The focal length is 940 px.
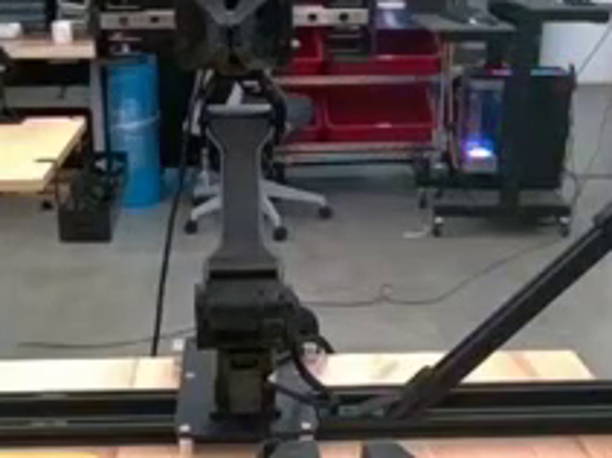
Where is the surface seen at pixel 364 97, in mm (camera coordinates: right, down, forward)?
(251, -577, 4287)

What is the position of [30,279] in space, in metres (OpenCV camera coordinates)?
(-1.023, 0.190, 3.431)

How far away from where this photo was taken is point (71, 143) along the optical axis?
2284 millimetres

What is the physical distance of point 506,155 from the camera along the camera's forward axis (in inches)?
152.28

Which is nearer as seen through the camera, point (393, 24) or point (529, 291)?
point (529, 291)

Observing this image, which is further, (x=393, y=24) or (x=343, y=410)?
(x=393, y=24)

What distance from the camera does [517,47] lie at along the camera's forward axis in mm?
3740

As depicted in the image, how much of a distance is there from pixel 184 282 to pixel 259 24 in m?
2.880

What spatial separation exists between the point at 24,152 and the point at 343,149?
2279 mm

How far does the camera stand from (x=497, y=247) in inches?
151.81

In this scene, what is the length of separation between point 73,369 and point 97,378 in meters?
0.032

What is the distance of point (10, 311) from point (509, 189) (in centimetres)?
203.9

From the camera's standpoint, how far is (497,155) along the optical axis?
3.938 m

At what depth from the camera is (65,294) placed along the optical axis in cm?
331.5

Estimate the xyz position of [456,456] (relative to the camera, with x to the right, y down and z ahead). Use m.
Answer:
(0.130, 0.198, 0.804)

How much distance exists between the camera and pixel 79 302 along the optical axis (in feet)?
10.599

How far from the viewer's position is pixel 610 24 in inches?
155.33

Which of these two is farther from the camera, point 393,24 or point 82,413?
point 393,24

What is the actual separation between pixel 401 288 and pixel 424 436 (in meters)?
2.597

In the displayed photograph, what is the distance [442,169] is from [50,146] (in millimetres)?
2174

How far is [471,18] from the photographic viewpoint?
12.703 ft
